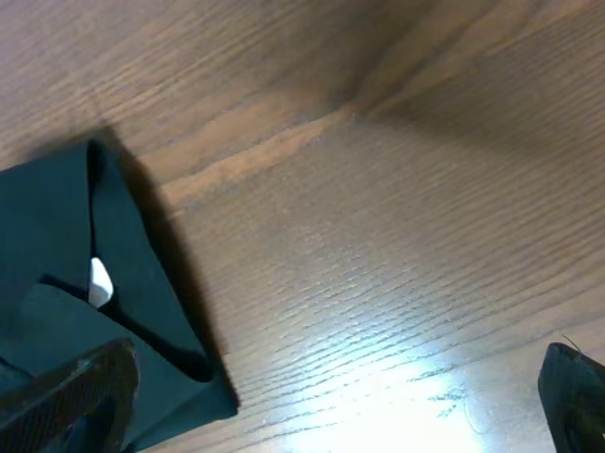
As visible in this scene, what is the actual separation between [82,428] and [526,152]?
0.783 feet

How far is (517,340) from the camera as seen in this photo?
0.23m

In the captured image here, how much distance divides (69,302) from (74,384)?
200 millimetres

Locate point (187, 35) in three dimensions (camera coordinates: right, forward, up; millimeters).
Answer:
(-76, 279, 127)

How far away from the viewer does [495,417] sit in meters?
0.23

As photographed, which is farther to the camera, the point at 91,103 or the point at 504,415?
the point at 91,103

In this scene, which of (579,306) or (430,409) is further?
(430,409)

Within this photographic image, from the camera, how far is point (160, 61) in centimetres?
28.4

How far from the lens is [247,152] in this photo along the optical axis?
0.27m

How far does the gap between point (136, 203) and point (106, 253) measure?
41 millimetres

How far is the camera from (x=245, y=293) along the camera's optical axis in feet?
0.89

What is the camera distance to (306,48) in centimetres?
25.8

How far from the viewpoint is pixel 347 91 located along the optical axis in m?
0.25

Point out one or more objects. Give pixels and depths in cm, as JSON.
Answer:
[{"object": "clothes", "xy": [54, 290], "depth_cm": 25.5}]

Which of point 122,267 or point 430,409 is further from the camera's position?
point 122,267

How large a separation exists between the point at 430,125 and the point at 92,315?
23.0 cm

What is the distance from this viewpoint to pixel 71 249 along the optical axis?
0.26 m

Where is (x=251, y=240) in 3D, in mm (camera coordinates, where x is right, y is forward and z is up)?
(-32, 270, -9)
